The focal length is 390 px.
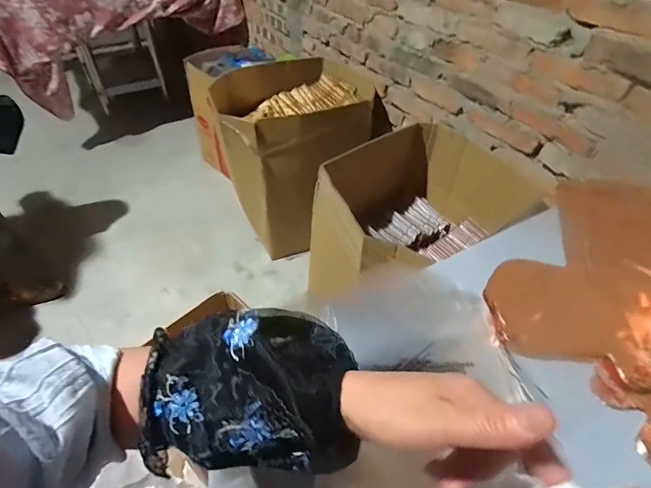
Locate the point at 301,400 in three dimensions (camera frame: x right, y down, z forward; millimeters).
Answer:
(-16, 103, 257)

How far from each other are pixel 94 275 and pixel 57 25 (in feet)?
3.04

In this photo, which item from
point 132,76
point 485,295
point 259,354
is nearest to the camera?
point 259,354

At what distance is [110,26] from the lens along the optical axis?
5.557 feet

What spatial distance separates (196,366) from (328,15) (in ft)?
4.74

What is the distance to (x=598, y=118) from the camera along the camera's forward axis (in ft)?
2.73

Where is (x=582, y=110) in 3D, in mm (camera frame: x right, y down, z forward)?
(559, -290, 851)

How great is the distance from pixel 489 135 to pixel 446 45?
26.7 cm

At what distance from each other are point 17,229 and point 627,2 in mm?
1820

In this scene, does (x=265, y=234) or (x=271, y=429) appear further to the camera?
(x=265, y=234)

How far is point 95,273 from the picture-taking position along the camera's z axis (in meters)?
1.41

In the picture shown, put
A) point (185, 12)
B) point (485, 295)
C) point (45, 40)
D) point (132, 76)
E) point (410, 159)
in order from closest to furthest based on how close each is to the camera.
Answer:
point (485, 295)
point (410, 159)
point (45, 40)
point (185, 12)
point (132, 76)

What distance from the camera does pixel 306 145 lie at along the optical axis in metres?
1.24

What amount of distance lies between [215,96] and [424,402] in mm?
1360

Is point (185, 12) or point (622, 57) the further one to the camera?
point (185, 12)

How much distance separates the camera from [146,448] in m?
0.28

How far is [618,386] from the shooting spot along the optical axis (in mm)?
445

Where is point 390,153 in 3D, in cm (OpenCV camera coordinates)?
(18.2, -25.2, 109.4)

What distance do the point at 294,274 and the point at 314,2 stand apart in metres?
1.05

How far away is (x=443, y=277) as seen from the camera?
1.721ft

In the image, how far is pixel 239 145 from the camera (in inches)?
48.69

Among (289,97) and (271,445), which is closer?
(271,445)

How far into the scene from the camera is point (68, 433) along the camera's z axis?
0.24m
